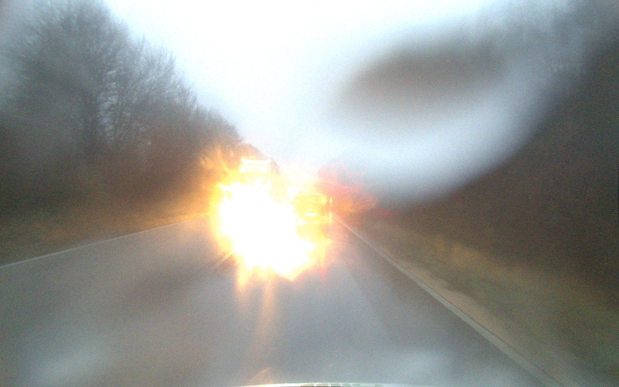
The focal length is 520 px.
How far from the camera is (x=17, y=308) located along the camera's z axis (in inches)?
261

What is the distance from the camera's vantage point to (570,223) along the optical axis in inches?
491

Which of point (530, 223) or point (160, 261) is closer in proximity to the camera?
point (160, 261)

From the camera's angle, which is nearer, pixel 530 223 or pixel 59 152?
pixel 530 223

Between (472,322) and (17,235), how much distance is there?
570 inches

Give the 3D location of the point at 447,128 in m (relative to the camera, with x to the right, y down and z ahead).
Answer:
(8.49, -3.78, 33.38)

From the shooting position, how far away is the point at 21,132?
771 inches

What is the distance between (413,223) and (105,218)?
14.5m

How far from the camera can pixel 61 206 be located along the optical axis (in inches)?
845

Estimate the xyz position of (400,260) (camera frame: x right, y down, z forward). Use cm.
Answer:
(198, 154, 1204)

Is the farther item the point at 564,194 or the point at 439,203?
the point at 439,203

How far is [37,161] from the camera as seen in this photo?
19437 millimetres

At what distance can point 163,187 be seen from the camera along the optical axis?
37.3 m

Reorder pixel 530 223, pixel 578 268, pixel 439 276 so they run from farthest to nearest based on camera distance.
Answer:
pixel 530 223 > pixel 578 268 > pixel 439 276

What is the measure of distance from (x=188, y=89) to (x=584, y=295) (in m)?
31.2

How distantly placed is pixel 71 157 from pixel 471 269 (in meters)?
18.9

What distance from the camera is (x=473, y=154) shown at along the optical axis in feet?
71.1

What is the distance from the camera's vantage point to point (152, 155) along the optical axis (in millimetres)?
35042

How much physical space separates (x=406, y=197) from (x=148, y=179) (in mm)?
18005

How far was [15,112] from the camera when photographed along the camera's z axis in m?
18.8

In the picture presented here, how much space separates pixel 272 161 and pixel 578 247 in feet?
105

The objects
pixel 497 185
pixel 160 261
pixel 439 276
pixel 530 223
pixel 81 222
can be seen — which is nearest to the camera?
pixel 439 276

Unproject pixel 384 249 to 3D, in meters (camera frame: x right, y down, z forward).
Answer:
(1.90, 1.53, 14.21)
